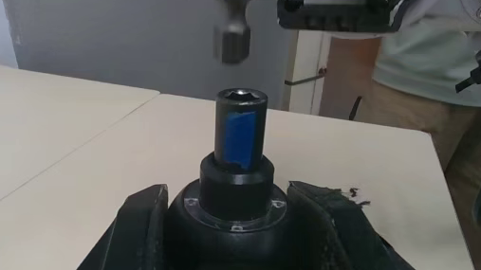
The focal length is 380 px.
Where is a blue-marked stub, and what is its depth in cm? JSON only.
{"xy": [240, 124], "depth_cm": 7.4}
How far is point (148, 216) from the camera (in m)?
0.074
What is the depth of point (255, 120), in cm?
7.4
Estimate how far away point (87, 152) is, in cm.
40.0
